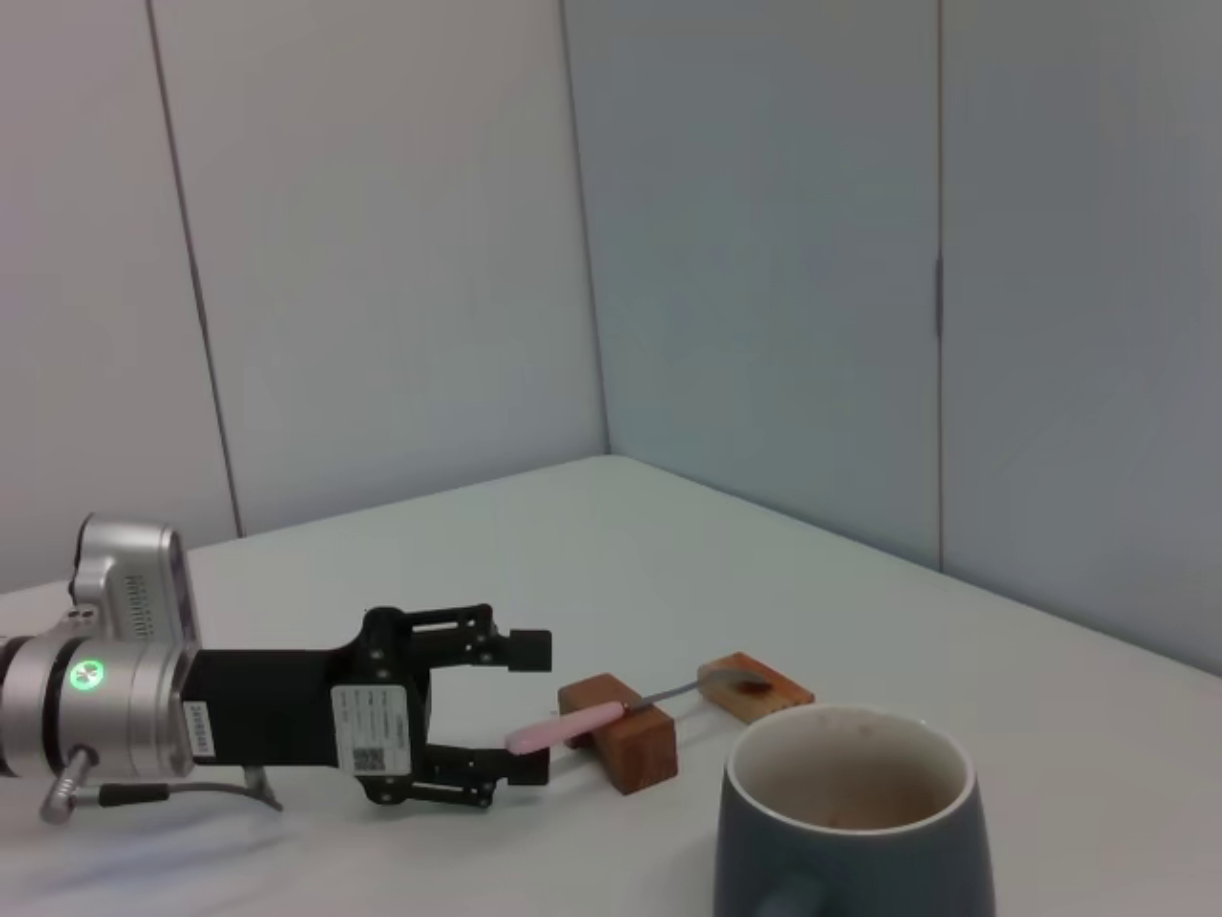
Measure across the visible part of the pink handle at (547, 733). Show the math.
Actual span ≈ 5.8 cm
Edge pixels: (506, 747), (622, 708)
Span in pixels = √((622 − 506)² + (747 − 708)²) = 122 px
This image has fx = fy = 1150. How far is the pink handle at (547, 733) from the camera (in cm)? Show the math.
Distance from the camera = focal length × actual span ÷ span in pixels = 1150 × 5.8 ÷ 122 = 54.7 cm
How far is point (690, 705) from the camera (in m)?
0.598
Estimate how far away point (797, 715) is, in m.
0.403
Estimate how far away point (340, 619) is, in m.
0.738
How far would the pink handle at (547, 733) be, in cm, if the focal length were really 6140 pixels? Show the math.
Distance from the camera = focal length × actual span ÷ span in pixels = 6140 × 5.8 ÷ 122 = 291.9 cm
